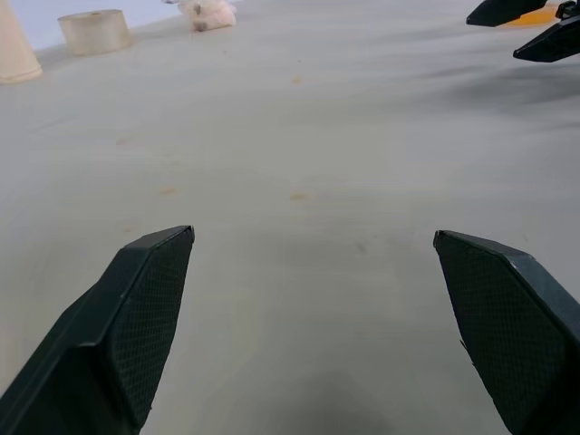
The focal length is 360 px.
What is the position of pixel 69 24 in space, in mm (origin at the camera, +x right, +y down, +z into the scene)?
(-302, -271, 490)

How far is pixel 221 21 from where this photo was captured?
1.920 feet

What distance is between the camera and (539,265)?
0.070 metres

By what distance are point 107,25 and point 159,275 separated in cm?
57.7

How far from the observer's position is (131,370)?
0.063m

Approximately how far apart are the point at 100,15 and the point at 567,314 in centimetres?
62.1

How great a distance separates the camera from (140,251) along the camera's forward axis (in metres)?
0.075

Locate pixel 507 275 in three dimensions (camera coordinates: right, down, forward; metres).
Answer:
(0.043, 0.011, 0.070)

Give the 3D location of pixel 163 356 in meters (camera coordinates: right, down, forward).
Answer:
(-0.027, 0.030, 0.077)

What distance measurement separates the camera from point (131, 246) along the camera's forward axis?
0.256ft

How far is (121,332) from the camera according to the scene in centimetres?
6.1

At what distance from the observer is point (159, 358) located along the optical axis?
0.075m

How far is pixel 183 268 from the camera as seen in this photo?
9.2 cm

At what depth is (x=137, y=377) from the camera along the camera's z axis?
6.5cm

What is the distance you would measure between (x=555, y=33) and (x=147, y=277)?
1.064 ft
